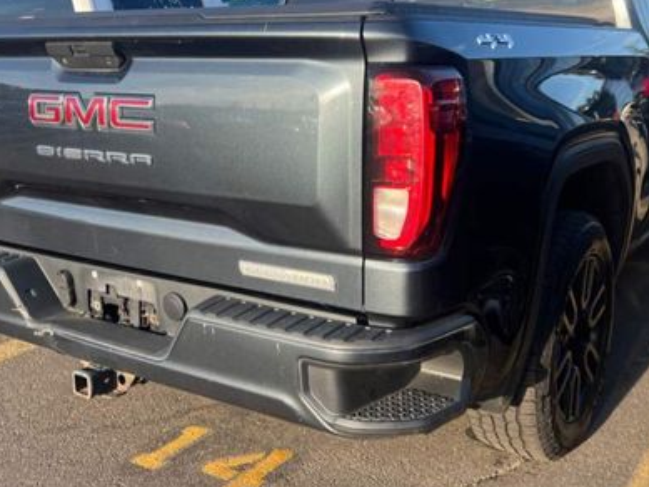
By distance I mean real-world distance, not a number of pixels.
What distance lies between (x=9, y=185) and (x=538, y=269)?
1778 mm

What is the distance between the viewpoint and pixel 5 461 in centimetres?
310

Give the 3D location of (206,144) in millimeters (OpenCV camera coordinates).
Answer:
(-325, -273, 2350)

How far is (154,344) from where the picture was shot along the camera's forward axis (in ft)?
8.45

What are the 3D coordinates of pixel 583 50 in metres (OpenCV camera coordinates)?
(0.88, -0.66, 2.93)

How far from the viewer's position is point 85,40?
8.24ft

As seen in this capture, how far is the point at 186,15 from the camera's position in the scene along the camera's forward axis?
2394mm

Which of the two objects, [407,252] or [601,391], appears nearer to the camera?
[407,252]

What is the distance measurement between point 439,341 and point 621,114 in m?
1.49

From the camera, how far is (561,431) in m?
2.98

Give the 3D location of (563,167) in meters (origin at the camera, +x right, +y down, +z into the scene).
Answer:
(0.73, -0.23, 2.63)

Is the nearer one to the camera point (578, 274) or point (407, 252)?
point (407, 252)

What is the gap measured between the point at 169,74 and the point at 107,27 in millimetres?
284

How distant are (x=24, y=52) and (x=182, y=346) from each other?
3.65 feet

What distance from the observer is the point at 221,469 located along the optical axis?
3018mm

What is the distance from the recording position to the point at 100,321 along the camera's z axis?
9.12 feet

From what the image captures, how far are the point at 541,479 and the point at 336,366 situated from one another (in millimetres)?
1167

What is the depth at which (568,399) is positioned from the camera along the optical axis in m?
3.05

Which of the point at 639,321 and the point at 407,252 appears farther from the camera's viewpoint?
the point at 639,321

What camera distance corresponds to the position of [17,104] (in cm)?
277

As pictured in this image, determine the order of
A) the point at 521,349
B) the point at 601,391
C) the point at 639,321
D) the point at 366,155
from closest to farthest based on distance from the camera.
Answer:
the point at 366,155 → the point at 521,349 → the point at 601,391 → the point at 639,321

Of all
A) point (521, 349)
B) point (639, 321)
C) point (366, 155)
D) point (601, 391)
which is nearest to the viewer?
point (366, 155)

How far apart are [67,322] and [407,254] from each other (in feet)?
4.04
